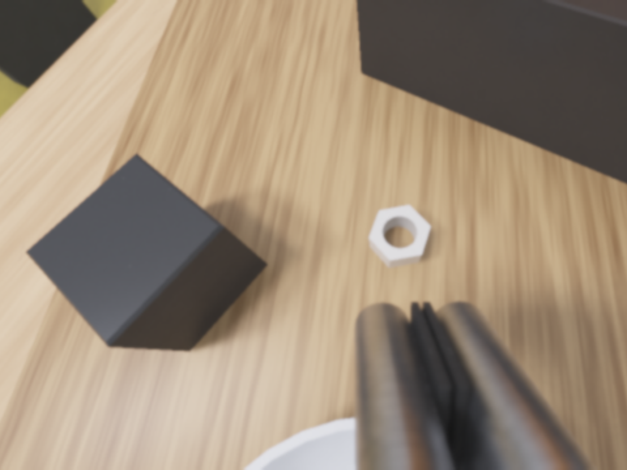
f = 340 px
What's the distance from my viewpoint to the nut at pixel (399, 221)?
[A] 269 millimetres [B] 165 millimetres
B
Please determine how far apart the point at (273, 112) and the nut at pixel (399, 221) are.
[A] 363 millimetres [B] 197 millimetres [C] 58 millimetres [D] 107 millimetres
D
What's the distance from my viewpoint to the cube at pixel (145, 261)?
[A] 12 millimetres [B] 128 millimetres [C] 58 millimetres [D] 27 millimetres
B
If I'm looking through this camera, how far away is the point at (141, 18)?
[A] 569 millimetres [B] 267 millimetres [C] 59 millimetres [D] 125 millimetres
B
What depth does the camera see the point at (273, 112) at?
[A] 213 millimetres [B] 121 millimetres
A
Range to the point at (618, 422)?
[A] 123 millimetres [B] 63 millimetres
A
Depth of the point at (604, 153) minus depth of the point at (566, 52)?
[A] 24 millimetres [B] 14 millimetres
A
